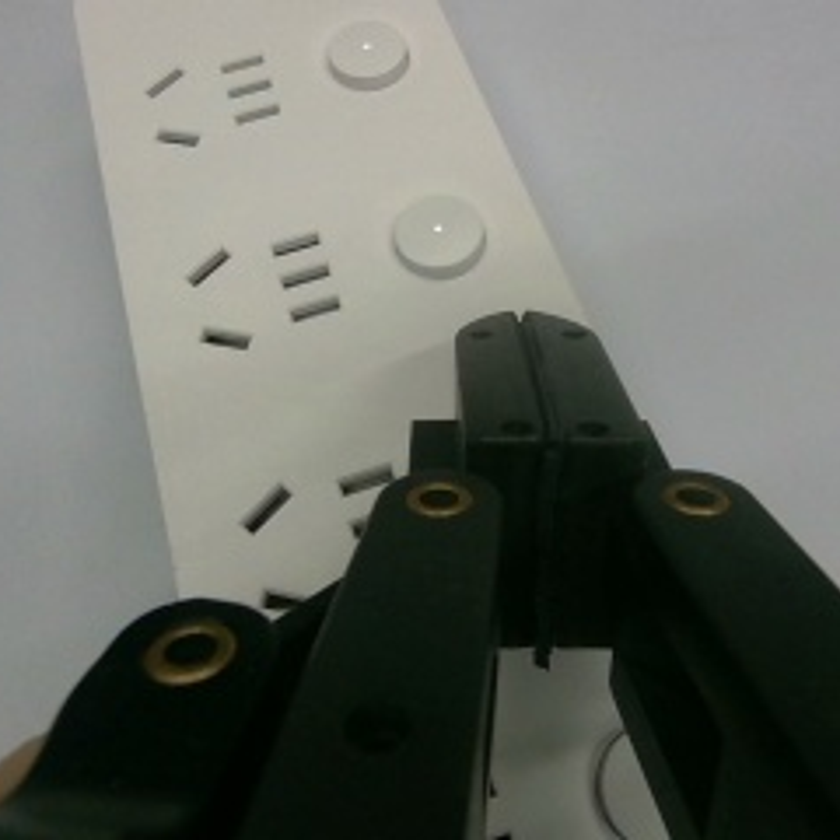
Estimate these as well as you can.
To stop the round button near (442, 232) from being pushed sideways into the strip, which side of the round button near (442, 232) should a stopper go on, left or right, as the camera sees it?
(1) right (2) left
2
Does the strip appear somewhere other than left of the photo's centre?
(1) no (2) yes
1
